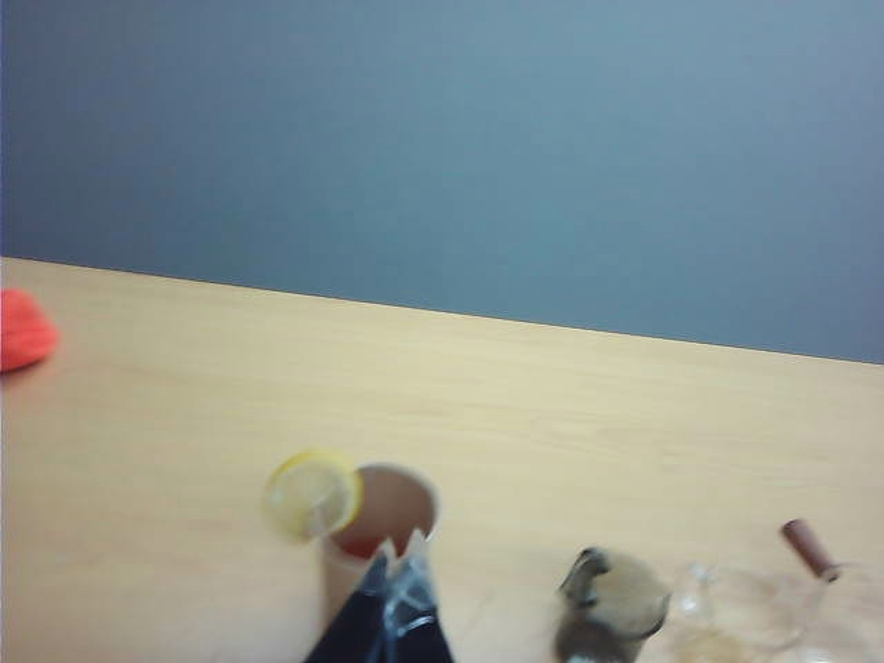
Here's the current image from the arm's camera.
How far to the left or right of where the gripper is pointing is the paper cup @ (370,531)?
A) 2 inches right
B) 2 inches left
B
How far is it, along the gripper's heading, from the fingertips to the paper cup @ (370,531)?
A) 9 inches
B) 5 inches
A
